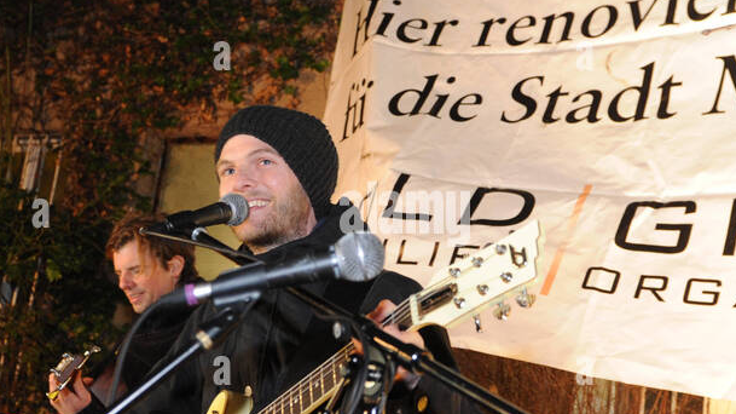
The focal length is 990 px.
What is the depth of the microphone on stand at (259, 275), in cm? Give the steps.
Edge pixels: (164, 297), (384, 263)
Physical size across the line of sight ≈ 35.5 cm
Apparent size = sqrt((384 - 164)^2 + (297 - 263)^2) = 223 px
Distance = focal length * physical size / apparent size = 990 * 35.5 / 223 = 157.6 cm
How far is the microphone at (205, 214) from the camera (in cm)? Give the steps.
Edge pixels: (165, 232), (249, 204)
Physical size across the line of sight ≈ 18.0 cm
Apparent size = sqrt((249 - 165)^2 + (232 - 204)^2) = 89 px
Distance = focal length * physical size / apparent size = 990 * 18.0 / 89 = 200.2 cm
